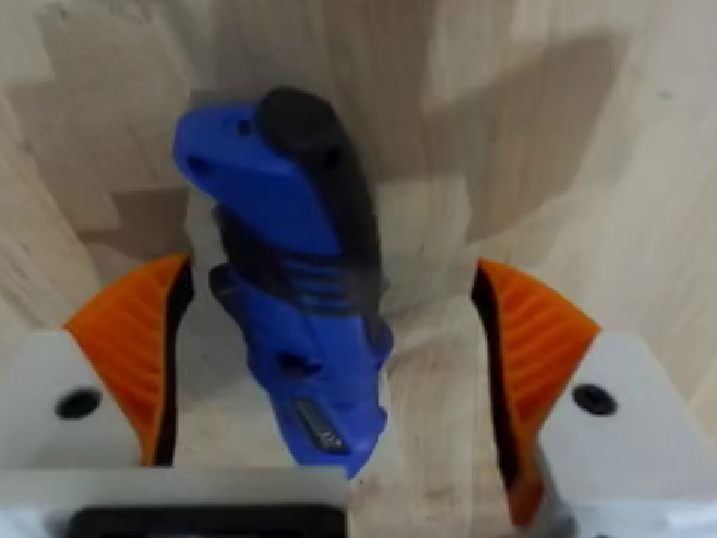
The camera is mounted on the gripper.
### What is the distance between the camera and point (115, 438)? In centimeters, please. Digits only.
13.9

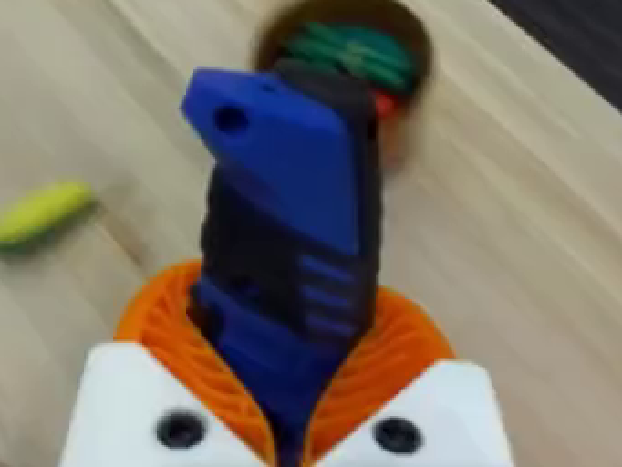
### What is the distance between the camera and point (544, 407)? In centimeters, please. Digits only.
51.2

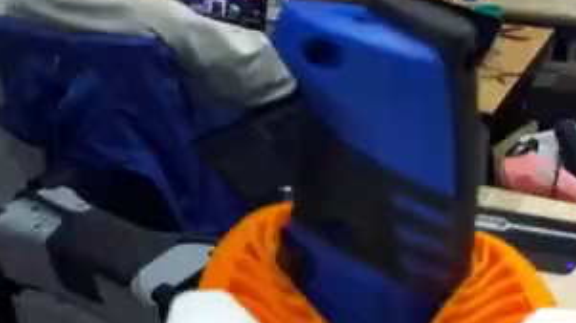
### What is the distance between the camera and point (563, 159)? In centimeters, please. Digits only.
103.8

